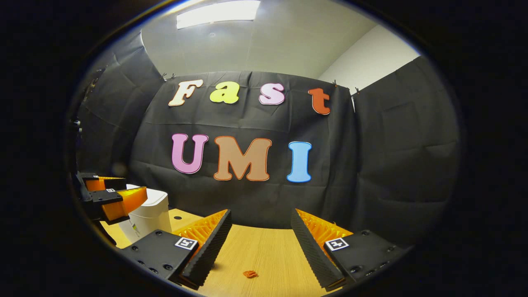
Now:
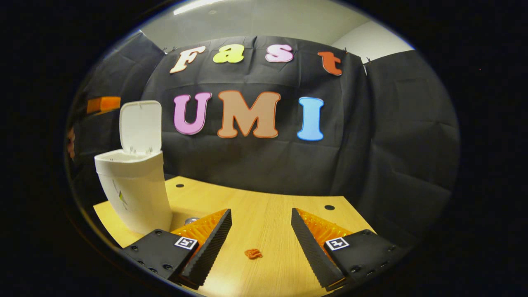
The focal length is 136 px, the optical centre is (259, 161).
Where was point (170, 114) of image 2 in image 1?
[168, 150]
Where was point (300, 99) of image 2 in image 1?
[290, 143]
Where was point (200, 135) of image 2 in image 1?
[197, 175]
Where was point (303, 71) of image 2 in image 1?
[293, 113]
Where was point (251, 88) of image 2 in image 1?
[245, 133]
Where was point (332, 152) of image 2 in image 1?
[320, 191]
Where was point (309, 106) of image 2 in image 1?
[298, 150]
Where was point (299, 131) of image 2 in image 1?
[288, 174]
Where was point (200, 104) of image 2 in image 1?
[197, 146]
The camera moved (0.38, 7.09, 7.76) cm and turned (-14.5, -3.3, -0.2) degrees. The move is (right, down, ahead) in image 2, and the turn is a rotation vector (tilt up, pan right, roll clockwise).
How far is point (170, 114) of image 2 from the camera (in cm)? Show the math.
Same point in image 1: (168, 150)
Lens distortion: too large to triangulate
Estimated depth: about 74.7 cm
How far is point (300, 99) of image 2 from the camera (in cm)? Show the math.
Same point in image 1: (290, 143)
Lens distortion: too large to triangulate
Estimated depth: about 65.5 cm
